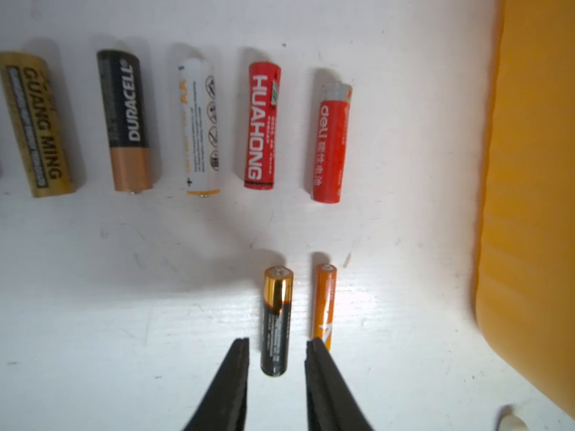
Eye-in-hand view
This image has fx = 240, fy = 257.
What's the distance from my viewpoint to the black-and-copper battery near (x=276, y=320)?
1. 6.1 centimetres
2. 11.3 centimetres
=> 2
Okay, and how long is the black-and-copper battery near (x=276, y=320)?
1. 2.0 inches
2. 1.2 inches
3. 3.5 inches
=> 1
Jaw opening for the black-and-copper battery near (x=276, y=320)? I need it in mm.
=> 13 millimetres
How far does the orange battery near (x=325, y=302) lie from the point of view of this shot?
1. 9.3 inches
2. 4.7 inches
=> 2
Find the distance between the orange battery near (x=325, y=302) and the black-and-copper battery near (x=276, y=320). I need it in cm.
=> 2.5 centimetres
